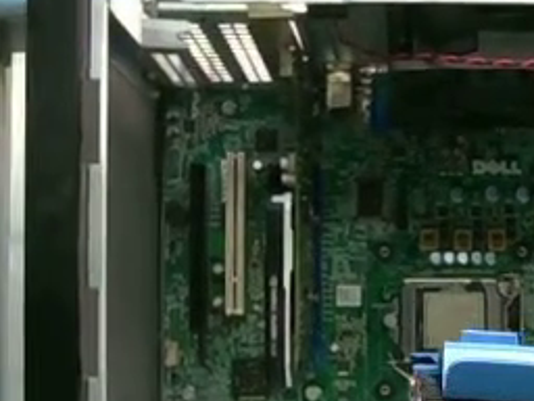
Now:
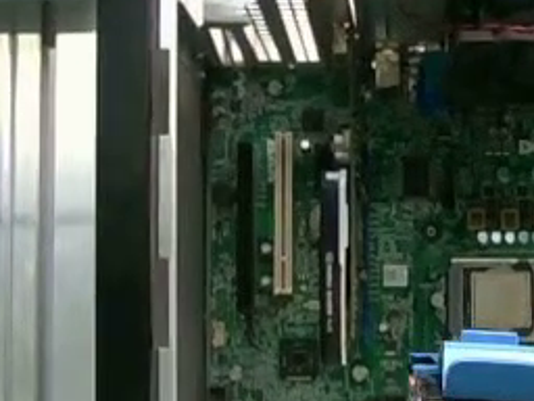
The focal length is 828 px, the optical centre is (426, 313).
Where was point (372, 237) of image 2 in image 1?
[325, 256]
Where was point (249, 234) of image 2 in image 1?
[202, 254]
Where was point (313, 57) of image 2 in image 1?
[265, 78]
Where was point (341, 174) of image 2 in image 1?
[286, 197]
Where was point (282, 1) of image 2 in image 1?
[225, 26]
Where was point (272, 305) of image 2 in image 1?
[225, 325]
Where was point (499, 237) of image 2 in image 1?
[452, 257]
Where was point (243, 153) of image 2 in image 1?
[196, 173]
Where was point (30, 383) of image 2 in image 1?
out of view
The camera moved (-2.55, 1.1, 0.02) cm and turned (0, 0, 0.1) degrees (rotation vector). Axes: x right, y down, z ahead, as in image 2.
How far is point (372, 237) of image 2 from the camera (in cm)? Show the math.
Match in image 1: (325, 256)
Lens distortion: small
Corrected for the turn = (325, 256) rotated by (0, 0, -0.1) degrees = (325, 256)
Shift in x = 325 - 372 = -47 px
Pixels from centre = 325 - 426 = -101 px
Depth = (focal length · move right - pixels from centre · move ahead) / shift = (828 · (-2.55) - (-101) · 0.02) / (-47) = (-2111.4 - (-2.02)) / (-47) = -2109.38 / (-47) = 44.9 cm
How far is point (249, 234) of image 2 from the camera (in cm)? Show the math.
Match in image 1: (202, 254)
Lens distortion: small
Corrected for the turn = (202, 254) rotated by (0, 0, -0.1) degrees = (202, 254)
Shift in x = 202 - 249 = -47 px
Pixels from centre = 202 - 426 = -224 px
Depth = (focal length · move right - pixels from centre · move ahead) / shift = (828 · (-2.55) - (-224) · 0.02) / (-47) = (-2111.4 - (-4.48)) / (-47) = -2106.92 / (-47) = 44.8 cm
